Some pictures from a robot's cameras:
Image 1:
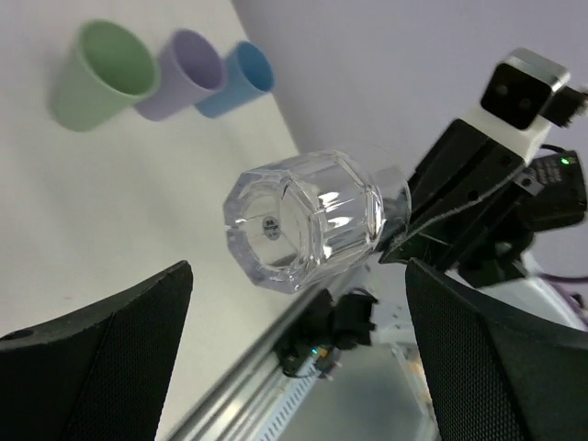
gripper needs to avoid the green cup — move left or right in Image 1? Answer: right
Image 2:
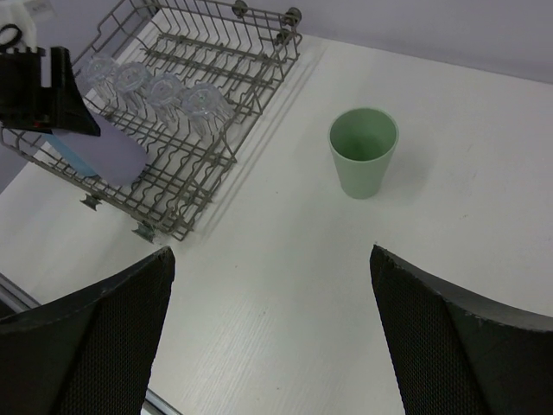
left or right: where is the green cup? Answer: right
